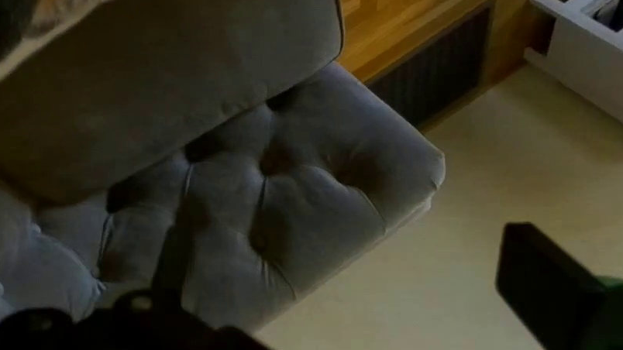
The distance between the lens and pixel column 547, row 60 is 2.36 m.
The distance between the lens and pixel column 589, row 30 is 2.08 m.
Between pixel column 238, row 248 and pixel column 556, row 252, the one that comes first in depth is pixel column 556, row 252.
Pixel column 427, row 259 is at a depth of 1.98 m.
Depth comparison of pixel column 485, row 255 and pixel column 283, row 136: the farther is pixel column 485, row 255.
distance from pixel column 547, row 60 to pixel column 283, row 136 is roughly 1.77 m
